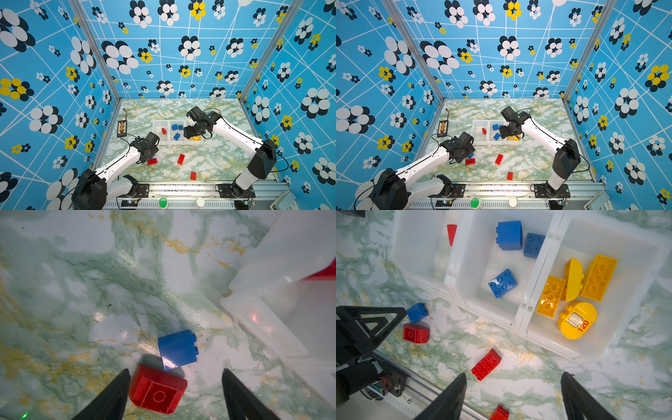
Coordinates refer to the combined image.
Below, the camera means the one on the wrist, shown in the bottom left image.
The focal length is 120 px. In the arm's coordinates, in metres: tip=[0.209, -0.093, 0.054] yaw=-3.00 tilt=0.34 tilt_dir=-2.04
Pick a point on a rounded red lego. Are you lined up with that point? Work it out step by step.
Rounded red lego: pixel (158, 393)
Going straight down, the gripper lands at: (167, 352)
Gap right in the image ≈ -0.012 m
Gap up in the image ≈ -0.043 m
Image right, in the arm's axes = (cos(yaw), sin(yaw)) = (cos(-3.00), sin(-3.00)) = (-0.990, -0.141)
Image up, in the arm's axes = (-sin(yaw), cos(yaw)) = (0.141, -0.990)
Move = gap right * image right + gap up * image up = -0.012 * (-0.990, -0.141) + (-0.043) * (0.141, -0.990) = (0.006, 0.044) m
New position = tip + move = (0.209, -0.093) + (0.006, 0.044) = (0.215, -0.049) m
Distance to move = sqrt(0.006^2 + 0.044^2) = 0.044 m
Lined up (within 0.02 m)? 0.044 >= 0.02, so no
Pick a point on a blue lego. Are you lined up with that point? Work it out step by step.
Blue lego: pixel (177, 351)
Going straight down, the gripper lands at: (167, 352)
Gap right in the image ≈ 0.011 m
Gap up in the image ≈ -0.001 m
Image right, in the arm's axes = (cos(yaw), sin(yaw)) = (cos(-3.00), sin(-3.00)) = (-0.990, -0.141)
Image up, in the arm's axes = (-sin(yaw), cos(yaw)) = (0.141, -0.990)
Move = gap right * image right + gap up * image up = 0.011 * (-0.990, -0.141) + (-0.001) * (0.141, -0.990) = (-0.011, -0.001) m
New position = tip + move = (0.209, -0.093) + (-0.011, -0.001) = (0.198, -0.094) m
Distance to move = sqrt((-0.011)^2 + (-0.001)^2) = 0.011 m
Lined up (within 0.02 m)? 0.011 < 0.02, so yes
